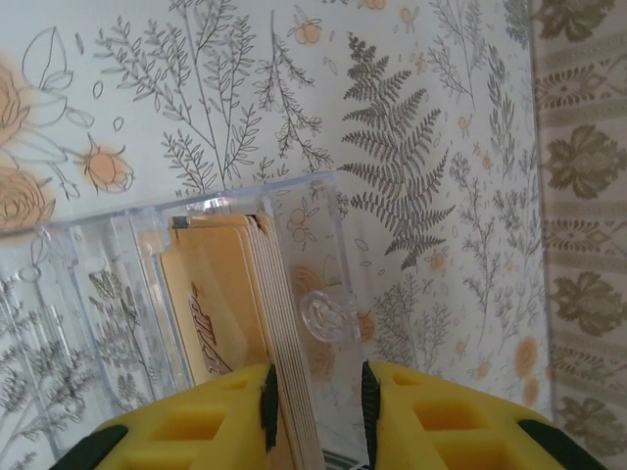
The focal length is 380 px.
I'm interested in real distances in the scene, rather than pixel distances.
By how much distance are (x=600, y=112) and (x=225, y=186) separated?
33.7cm

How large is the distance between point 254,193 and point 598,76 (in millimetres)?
325

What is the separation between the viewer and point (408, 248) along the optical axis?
0.887ft

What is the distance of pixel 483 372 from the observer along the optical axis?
33.0cm

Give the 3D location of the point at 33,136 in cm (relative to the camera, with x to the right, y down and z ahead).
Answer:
(-11.5, -4.0, 15.3)

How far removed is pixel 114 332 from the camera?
0.174 m

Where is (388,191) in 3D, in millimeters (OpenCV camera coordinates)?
(48, -29, 257)

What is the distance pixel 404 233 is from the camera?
0.267m

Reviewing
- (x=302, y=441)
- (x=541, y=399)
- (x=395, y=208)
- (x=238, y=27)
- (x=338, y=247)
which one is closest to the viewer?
(x=302, y=441)

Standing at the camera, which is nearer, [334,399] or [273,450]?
[273,450]

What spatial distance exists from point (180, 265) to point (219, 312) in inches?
0.78

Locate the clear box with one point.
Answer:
[306,220]

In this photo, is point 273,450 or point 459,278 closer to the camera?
point 273,450

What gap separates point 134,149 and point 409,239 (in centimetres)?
18.2

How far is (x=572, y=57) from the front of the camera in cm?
34.0

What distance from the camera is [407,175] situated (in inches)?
10.43

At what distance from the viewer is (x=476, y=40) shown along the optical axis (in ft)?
0.968

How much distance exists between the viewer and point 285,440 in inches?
4.48
